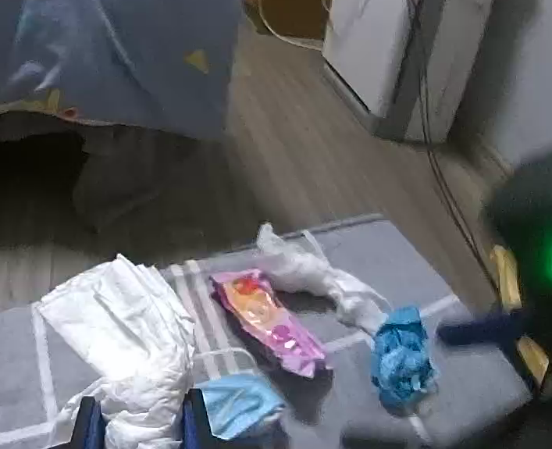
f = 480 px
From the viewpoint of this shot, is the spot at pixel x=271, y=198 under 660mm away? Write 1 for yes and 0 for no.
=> 0
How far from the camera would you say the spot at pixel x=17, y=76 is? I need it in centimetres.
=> 54.5cm
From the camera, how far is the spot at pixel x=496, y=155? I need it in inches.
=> 42.9in
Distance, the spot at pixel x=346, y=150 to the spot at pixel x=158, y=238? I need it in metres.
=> 0.511m
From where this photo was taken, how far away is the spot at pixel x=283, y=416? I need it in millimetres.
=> 314mm
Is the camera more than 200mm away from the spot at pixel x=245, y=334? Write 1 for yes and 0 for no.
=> 1
